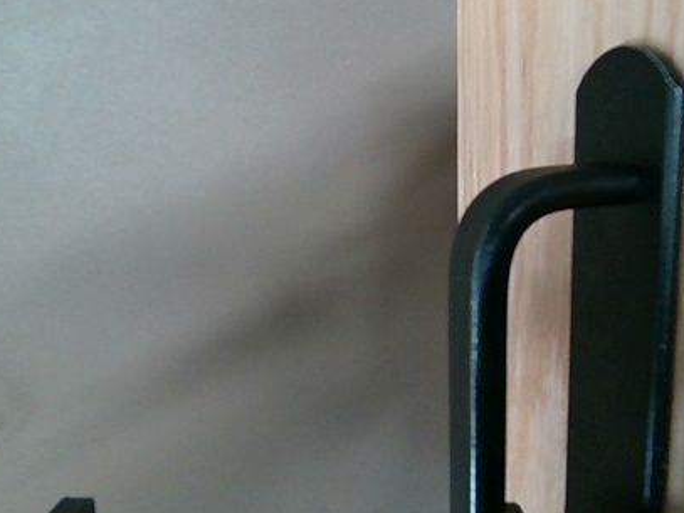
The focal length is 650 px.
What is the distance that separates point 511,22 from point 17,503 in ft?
1.130

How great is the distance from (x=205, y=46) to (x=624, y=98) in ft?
0.798

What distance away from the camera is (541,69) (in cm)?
16.3

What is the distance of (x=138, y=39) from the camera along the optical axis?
1.043 feet

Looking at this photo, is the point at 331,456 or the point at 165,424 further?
the point at 331,456

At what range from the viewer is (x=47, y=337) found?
0.335 metres

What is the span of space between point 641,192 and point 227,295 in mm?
259

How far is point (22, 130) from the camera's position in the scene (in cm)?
31.4

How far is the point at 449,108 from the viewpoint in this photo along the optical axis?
36.3cm

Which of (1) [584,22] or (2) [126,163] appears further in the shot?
(2) [126,163]

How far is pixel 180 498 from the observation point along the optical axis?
1.215 ft

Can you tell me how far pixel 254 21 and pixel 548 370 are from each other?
9.52 inches

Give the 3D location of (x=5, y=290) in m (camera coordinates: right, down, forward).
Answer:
(-0.171, 0.017, 0.326)

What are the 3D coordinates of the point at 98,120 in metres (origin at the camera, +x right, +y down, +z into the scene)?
(-0.121, -0.067, 0.321)

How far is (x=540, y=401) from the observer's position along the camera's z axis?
0.548 feet

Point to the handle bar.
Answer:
(469, 412)

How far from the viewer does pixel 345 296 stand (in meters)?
0.370

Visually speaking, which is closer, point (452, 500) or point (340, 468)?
point (452, 500)
